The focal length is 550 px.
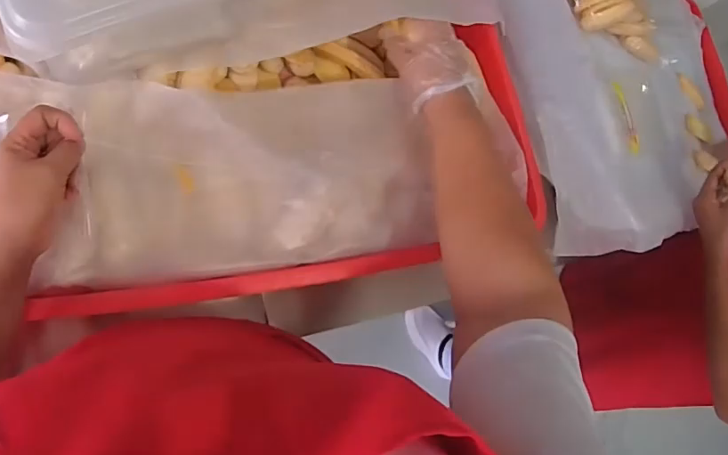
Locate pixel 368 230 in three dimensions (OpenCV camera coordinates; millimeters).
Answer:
(4, 3, 480)

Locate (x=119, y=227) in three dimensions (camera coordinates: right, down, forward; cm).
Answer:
(-19.6, 0.0, 40.8)

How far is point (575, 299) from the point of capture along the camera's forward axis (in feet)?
2.837

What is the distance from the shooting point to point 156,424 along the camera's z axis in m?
0.231

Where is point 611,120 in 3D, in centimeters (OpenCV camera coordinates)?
(34.2, -13.7, 67.7)

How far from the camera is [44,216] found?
31.9 cm

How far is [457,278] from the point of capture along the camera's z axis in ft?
1.427

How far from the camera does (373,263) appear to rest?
48.2 centimetres

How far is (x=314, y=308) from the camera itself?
26.97 inches

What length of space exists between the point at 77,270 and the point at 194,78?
0.680 ft

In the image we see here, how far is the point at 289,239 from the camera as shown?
0.459 m

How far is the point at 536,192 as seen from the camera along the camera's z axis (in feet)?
1.928

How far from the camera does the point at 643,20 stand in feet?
2.401
